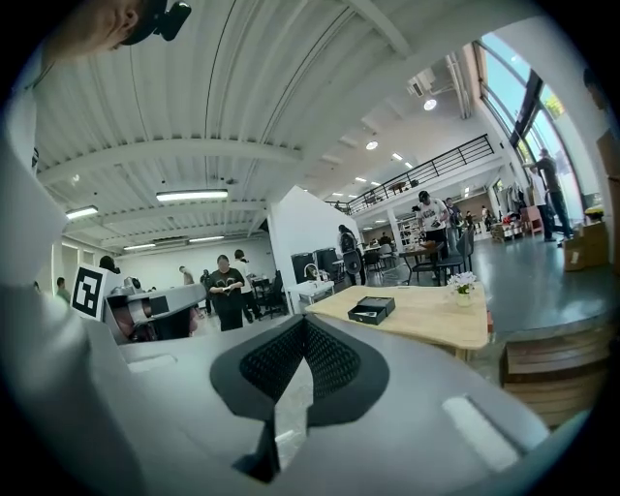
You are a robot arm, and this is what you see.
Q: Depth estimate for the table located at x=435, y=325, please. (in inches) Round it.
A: 22
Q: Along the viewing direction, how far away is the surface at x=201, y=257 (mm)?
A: 4587
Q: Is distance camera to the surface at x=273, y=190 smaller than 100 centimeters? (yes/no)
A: no
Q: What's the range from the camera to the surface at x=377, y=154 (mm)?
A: 5896
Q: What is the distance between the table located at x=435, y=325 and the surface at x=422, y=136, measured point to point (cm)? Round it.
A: 710
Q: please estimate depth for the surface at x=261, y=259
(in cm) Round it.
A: 572
